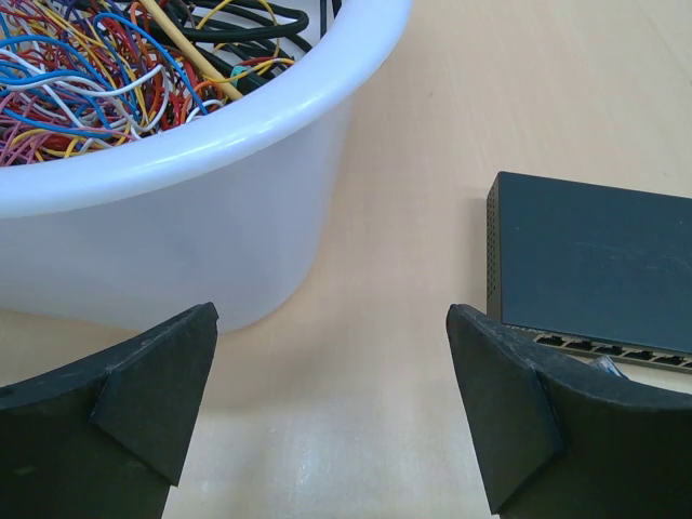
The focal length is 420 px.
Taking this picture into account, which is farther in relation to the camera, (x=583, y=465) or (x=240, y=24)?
(x=240, y=24)

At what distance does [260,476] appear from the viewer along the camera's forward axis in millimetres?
185

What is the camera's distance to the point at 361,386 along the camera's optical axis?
206mm

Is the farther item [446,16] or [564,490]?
[446,16]

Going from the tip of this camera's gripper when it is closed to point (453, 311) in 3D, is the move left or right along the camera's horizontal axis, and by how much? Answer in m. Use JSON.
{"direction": "right", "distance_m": 0.042}

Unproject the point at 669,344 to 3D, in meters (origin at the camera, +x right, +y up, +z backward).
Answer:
(0.150, -0.037, -0.195)

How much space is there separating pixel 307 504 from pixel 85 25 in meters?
0.28

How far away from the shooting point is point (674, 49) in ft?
1.16

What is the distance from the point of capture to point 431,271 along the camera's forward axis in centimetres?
23.9

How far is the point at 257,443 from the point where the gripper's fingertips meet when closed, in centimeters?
8.5

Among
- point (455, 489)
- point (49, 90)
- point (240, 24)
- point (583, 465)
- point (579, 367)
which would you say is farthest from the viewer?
point (240, 24)

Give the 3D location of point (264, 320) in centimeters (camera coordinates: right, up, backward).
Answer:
(-4.4, -2.9, -22.2)

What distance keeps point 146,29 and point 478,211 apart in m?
0.21

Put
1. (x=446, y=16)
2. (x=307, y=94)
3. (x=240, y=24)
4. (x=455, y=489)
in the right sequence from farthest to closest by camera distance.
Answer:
(x=446, y=16) > (x=240, y=24) > (x=455, y=489) > (x=307, y=94)

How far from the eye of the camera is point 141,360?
0.10 meters

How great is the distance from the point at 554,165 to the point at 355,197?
13.7 centimetres

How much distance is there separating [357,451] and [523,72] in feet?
1.00

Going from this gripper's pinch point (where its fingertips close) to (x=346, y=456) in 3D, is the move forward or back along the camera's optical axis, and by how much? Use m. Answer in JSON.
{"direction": "forward", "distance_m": 0.041}

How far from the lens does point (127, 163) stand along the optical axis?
0.327 feet

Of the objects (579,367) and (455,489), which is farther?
(455,489)

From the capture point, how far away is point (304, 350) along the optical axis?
0.703 feet

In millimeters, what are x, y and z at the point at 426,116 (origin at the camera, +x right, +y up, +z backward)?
(56, 107, -303)

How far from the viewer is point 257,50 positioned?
29.9 centimetres

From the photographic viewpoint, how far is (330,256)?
24.2 centimetres

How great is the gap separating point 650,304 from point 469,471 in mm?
120

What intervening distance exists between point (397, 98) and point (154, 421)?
10.88 inches

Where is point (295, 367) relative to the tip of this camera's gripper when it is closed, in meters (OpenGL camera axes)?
(-0.021, -0.034, -0.060)
